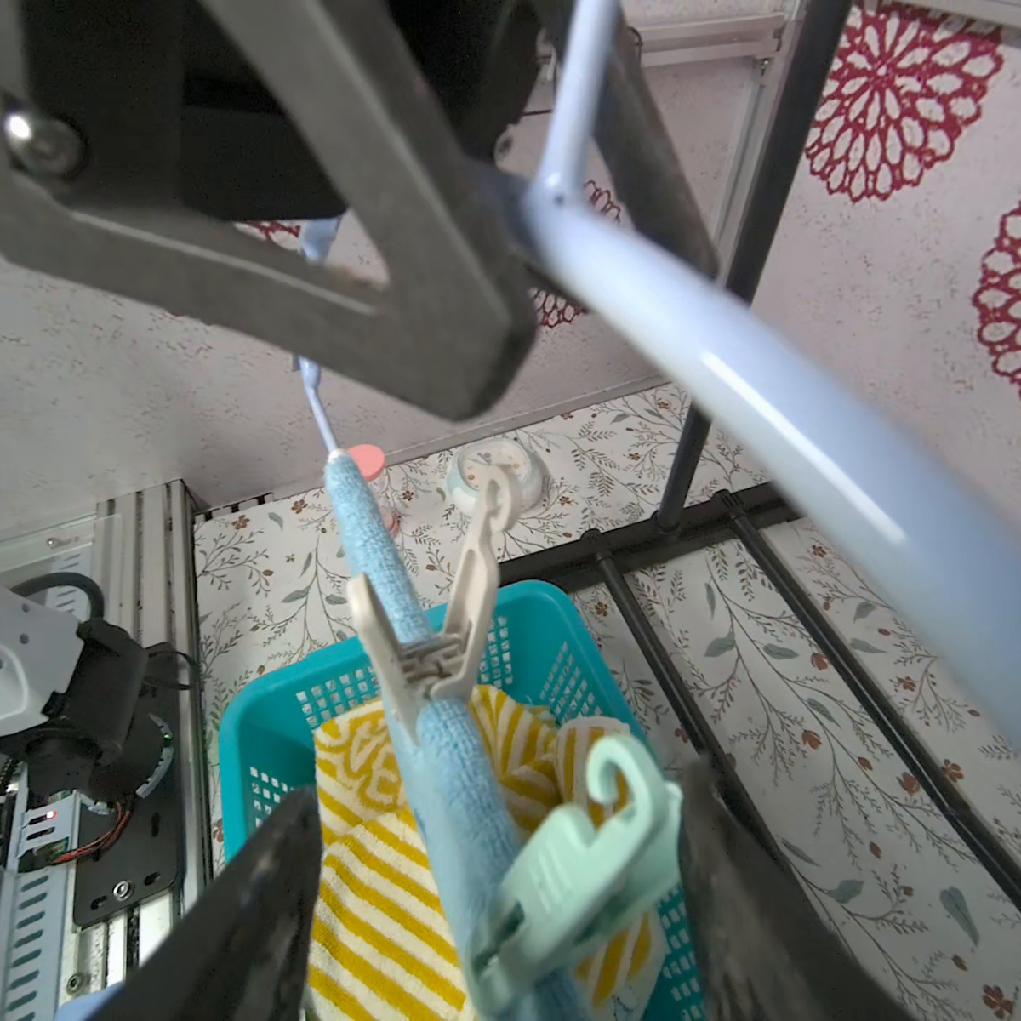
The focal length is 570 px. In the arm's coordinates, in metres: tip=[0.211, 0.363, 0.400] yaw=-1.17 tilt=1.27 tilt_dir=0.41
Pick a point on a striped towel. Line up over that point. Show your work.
Striped towel: pixel (385, 969)
Spot straight below the gripper: (506, 857)
Offset right in the image ~ -0.074 m
Offset up in the image ~ 0.029 m, ignoring height (the point only appears below the landing spot because of the viewpoint)
Image right, in the arm's axes = (cos(yaw), sin(yaw)) = (cos(-1.17), sin(-1.17)) = (0.390, -0.921)
Image up, in the arm's axes = (-sin(yaw), cos(yaw)) = (0.921, 0.390)
Move = offset right * image right + offset up * image up = -0.074 * (0.390, -0.921) + 0.029 * (0.921, 0.390) = (-0.002, 0.079) m
Target = tip + move = (0.211, 0.363) + (-0.002, 0.079) = (0.209, 0.442) m
Length of the move = sqrt((-0.002)**2 + 0.079**2) = 0.079 m
Lined up to begin with (within 0.02 m)? 0.079 >= 0.02, so no
